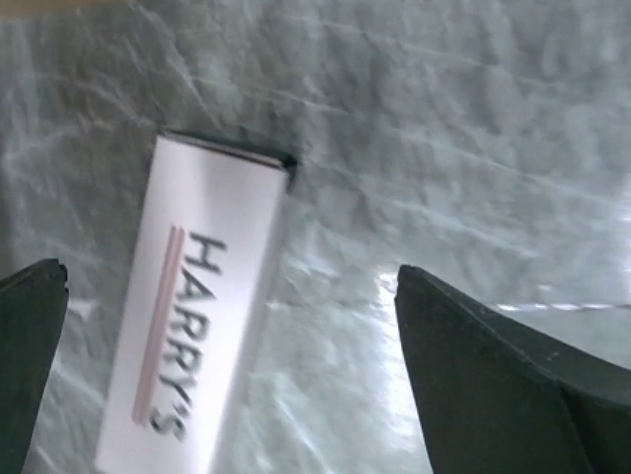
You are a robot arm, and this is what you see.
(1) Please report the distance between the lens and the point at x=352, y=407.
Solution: Around 0.273 m
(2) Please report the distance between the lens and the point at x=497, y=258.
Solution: Around 0.247 m
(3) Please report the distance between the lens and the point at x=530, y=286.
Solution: Around 0.246 m
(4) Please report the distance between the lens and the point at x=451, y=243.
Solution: Around 0.249 m
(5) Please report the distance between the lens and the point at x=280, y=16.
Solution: Around 0.246 m
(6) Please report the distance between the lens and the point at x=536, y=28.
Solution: Around 0.227 m
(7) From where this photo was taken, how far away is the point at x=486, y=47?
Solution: Around 0.232 m
